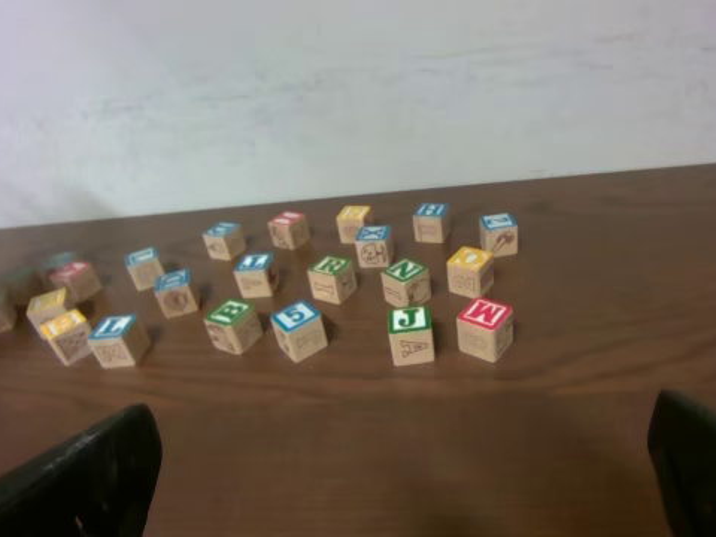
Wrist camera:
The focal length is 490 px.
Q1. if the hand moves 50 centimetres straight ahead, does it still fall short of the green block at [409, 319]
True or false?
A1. false

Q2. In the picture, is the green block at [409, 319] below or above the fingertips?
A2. above

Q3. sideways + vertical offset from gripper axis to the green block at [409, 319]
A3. 0.9 centimetres right and 10.4 centimetres down

